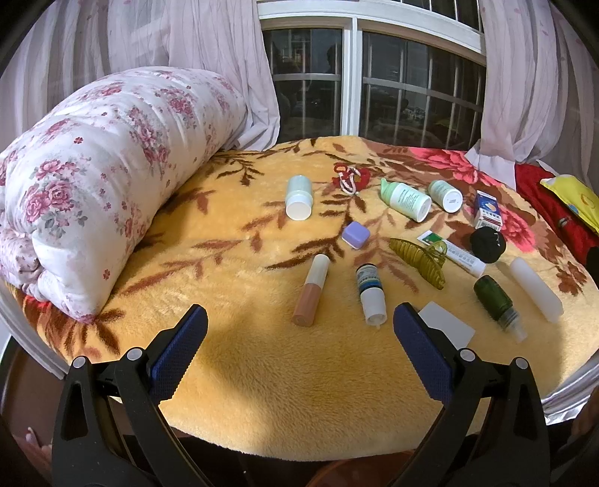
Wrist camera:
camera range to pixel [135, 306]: 176 millimetres
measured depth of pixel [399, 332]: 102 millimetres
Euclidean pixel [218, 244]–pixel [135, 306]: 136 millimetres
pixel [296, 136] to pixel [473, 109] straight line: 695 millimetres
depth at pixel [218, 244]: 284 millimetres
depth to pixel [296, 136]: 760 millimetres
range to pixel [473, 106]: 561 millimetres
